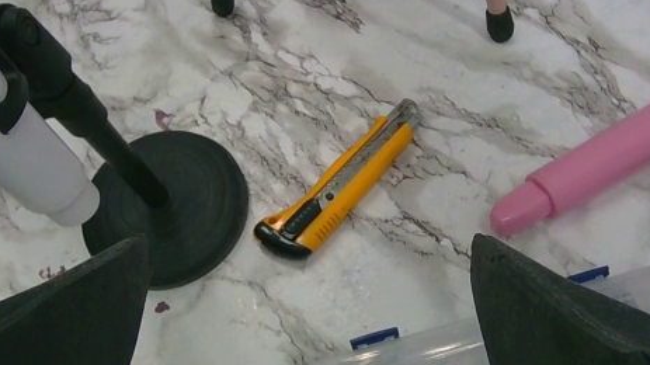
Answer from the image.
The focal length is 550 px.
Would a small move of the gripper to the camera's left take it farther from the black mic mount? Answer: no
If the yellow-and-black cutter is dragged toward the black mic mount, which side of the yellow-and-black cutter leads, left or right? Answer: left
